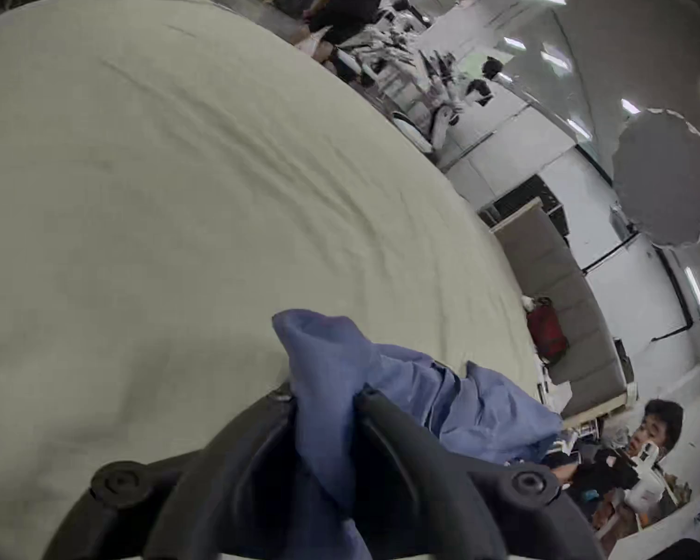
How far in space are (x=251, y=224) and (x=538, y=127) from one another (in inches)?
145.53

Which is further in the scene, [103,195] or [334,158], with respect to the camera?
[334,158]

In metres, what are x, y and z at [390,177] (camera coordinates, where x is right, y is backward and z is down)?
(0.082, -0.488, -0.198)

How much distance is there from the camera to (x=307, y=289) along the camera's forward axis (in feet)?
0.651

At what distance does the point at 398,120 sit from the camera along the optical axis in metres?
2.289

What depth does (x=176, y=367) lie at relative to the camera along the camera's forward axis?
0.108m

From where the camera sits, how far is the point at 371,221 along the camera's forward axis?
12.99 inches

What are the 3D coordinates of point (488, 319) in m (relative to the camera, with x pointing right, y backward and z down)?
(0.305, -0.530, 0.088)

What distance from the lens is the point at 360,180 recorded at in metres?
0.375

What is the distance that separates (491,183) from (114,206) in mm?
3399

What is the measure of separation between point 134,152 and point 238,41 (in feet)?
1.607

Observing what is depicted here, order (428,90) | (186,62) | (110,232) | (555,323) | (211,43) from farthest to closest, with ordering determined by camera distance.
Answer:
(428,90) → (555,323) → (211,43) → (186,62) → (110,232)

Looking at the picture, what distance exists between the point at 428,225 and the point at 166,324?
1.599ft

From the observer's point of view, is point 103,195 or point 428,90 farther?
point 428,90

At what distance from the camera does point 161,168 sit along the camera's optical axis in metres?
0.147

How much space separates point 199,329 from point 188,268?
3.8 centimetres

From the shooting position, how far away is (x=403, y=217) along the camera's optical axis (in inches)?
16.87

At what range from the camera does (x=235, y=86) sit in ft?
0.884

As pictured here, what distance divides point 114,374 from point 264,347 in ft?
0.288

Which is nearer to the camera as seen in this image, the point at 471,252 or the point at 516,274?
the point at 471,252

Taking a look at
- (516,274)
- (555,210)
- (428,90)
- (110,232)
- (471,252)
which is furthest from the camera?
(555,210)

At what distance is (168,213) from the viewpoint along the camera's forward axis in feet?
0.457

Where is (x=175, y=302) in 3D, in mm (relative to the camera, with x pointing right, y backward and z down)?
(-94, -122, 14)
